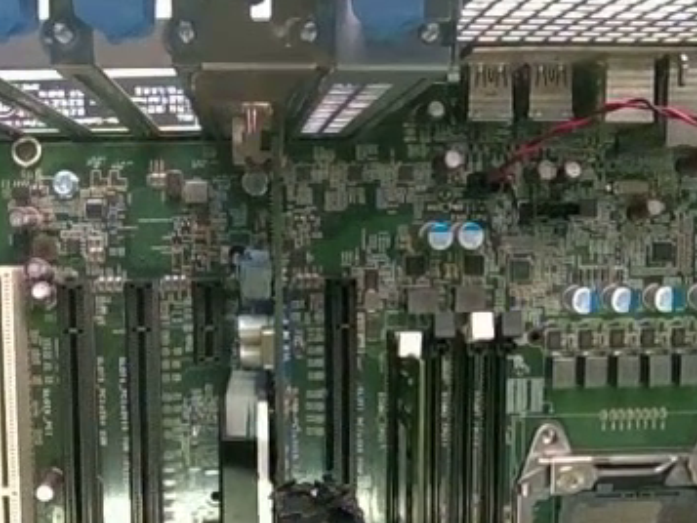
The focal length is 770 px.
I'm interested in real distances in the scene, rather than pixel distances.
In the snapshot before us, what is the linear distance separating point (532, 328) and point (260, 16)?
0.512 ft

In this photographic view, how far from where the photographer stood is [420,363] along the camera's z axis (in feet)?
0.722

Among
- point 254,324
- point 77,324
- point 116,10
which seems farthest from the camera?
point 77,324

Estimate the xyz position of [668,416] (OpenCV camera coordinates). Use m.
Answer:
(0.103, 0.050, 0.258)

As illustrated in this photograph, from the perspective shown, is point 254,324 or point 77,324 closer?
point 254,324

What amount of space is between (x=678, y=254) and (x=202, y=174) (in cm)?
15.3

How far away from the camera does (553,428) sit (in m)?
0.252

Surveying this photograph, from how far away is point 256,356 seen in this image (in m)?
0.172

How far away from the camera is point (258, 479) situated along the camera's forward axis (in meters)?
0.165

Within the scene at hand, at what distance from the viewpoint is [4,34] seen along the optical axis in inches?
4.63

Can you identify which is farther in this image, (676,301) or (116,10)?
(676,301)

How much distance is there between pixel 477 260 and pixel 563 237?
28mm

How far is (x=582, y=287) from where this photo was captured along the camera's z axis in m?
0.244

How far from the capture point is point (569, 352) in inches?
9.93

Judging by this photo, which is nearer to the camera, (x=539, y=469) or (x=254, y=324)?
(x=254, y=324)

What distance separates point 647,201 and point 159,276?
5.90 inches

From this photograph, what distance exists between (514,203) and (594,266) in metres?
0.033

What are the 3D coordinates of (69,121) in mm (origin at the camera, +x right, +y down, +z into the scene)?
(-75, -38, 201)

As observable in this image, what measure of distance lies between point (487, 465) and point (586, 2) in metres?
0.144

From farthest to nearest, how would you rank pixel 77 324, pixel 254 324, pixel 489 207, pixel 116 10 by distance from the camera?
pixel 489 207, pixel 77 324, pixel 254 324, pixel 116 10

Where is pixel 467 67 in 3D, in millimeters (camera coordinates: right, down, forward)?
(34, -56, 228)

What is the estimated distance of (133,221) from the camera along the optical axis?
9.13 inches

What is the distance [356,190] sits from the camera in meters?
0.241
